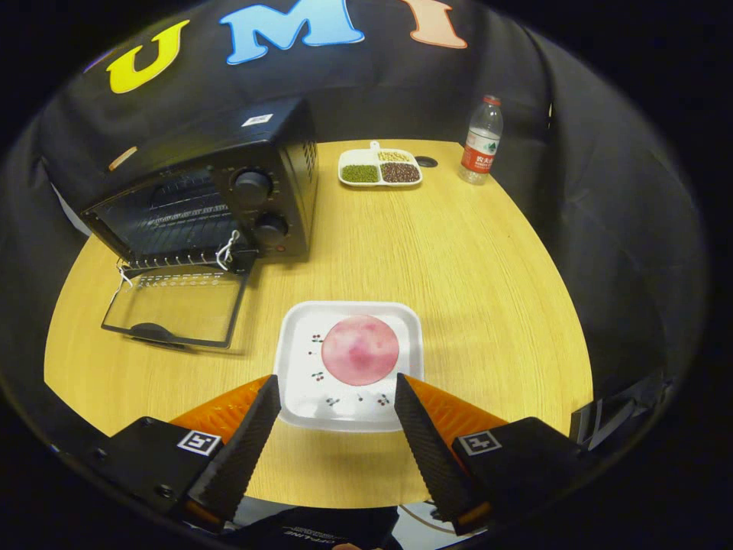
The surface at (395,426) further away than the surface at (286,253)? Return a boolean. -> False
Estimate the distance from the camera to the surface at (455,144). Answer in inches. A rough figure will do. Reply in plain English. -> Roughly 23 inches from the viewpoint.
From the camera, how far is the surface at (188,205)? Answer in inches. A rough figure will do. Reply in plain English. -> Depth: 13 inches.
Tell me the distance between the camera and the surface at (521,358). Answer in inches. A rough figure will do. Reply in plain English. -> Roughly 9 inches from the viewpoint.
I need the actual distance from the surface at (395,426) to the surface at (409,317), not the on-screen one. Answer in inches. A rough figure will do. Reply in plain English. -> Approximately 5 inches.
